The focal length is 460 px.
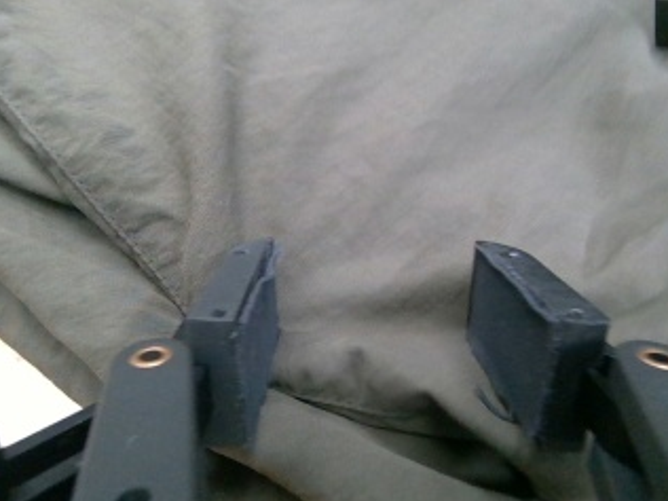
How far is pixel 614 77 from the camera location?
0.167 m

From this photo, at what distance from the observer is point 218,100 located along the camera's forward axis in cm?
12.6

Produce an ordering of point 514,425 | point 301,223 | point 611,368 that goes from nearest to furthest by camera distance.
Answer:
point 611,368 < point 514,425 < point 301,223

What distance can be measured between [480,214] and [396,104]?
4.5 cm

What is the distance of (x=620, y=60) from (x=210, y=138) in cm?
15.4

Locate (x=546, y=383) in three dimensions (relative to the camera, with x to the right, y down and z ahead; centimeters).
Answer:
(3.2, 2.0, 7.0)

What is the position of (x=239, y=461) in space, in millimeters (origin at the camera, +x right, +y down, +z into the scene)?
(-18, 39, 85)

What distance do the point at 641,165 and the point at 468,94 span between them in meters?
0.064

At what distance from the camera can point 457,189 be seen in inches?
5.12

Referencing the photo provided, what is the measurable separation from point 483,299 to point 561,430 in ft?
0.092

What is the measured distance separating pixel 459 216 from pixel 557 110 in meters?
0.069

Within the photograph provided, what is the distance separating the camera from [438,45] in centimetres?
16.2

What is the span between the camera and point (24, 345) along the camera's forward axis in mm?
89

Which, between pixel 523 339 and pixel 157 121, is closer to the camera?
pixel 523 339

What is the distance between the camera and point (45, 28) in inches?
5.33

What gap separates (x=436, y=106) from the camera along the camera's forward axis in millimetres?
147

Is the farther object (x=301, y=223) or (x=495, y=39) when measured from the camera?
(x=495, y=39)

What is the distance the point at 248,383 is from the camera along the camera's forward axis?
7.3cm

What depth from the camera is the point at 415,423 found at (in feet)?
0.304

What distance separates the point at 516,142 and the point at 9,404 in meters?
0.153

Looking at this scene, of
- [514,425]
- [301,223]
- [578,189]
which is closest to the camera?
[514,425]

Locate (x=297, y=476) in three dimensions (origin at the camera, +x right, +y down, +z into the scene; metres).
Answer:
(-0.007, 0.042, 0.084)

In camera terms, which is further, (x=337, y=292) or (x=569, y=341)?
(x=337, y=292)
